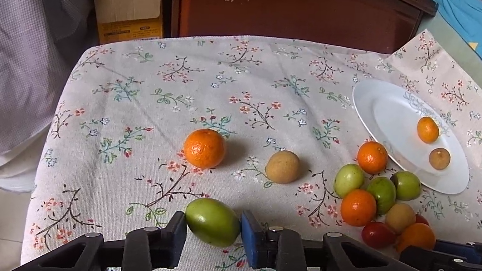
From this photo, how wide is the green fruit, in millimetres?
33 millimeters
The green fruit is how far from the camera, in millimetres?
137 millimeters
